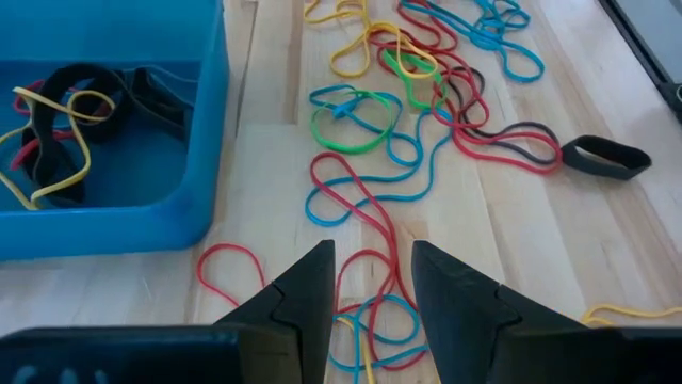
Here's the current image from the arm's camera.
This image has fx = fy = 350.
Operator: point column 172, row 86 further than 500 mm from cam
Robot: No.
Operator: Using depth, how far is point column 368, row 272 from point column 55, row 77 in millimeters? Number only.
Robot: 233
Operator: Distance from camera: which is greater, point column 538, row 15 or point column 133, row 158?
Robot: point column 538, row 15
Operator: how far away is point column 172, row 86 from point column 538, row 15
Report lengths in millimeters. Number only.
Robot: 357
